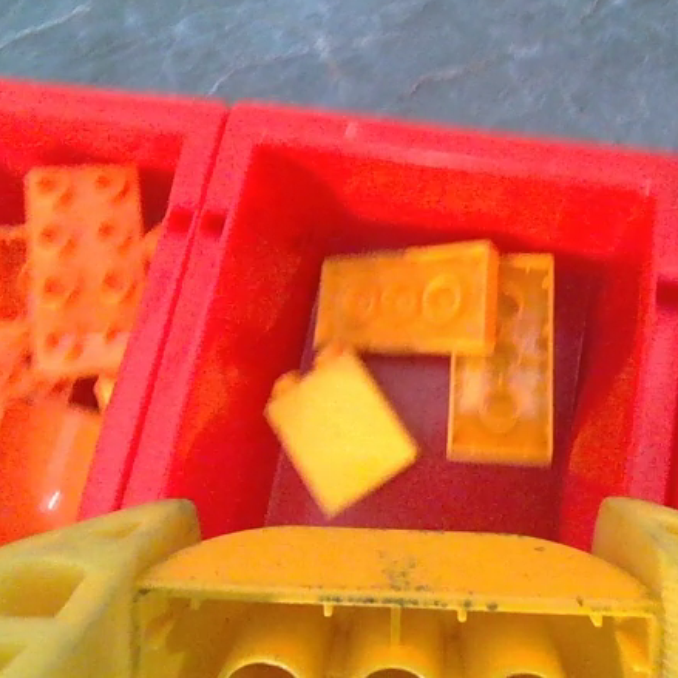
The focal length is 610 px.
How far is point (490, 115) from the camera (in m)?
0.236
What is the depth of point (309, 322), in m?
0.219
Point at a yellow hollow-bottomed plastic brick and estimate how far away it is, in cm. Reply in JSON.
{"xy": [342, 434], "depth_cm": 17.9}
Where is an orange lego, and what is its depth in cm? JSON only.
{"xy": [414, 300], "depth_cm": 19.0}
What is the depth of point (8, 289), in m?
0.185
